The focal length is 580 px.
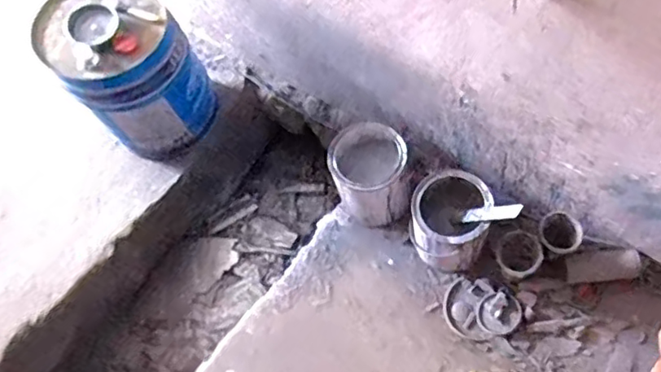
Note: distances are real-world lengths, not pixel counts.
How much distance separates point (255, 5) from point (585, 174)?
0.84m

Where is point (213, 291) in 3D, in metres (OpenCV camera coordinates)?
(-0.295, 0.285, 1.697)

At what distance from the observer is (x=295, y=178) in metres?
1.83

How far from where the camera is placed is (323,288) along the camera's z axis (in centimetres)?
138.4

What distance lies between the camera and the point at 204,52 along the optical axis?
1.79 metres

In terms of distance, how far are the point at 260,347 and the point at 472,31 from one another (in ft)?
2.64

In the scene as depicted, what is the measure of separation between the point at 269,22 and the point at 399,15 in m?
0.48

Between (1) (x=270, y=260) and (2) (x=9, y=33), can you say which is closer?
(1) (x=270, y=260)

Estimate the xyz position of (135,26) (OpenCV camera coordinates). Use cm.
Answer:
(-38.7, -33.4, 136.4)

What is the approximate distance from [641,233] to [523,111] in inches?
15.22

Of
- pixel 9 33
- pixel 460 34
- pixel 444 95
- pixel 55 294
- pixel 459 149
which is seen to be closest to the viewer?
pixel 460 34

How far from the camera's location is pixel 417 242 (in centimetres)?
127.1

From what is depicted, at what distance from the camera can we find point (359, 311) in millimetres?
1331

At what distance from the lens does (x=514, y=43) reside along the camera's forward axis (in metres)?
0.92

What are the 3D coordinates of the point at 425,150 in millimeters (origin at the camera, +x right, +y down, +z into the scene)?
(247, -89, 1475)

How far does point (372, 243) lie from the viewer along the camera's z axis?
1.42m

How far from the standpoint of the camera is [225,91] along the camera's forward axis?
1.69 meters

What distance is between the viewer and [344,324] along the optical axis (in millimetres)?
1316

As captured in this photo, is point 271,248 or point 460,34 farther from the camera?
point 271,248

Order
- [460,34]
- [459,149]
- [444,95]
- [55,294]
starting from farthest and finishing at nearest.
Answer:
[55,294]
[459,149]
[444,95]
[460,34]

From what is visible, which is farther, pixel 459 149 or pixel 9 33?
pixel 9 33

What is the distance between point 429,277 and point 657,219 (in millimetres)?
524

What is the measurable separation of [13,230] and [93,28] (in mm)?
572
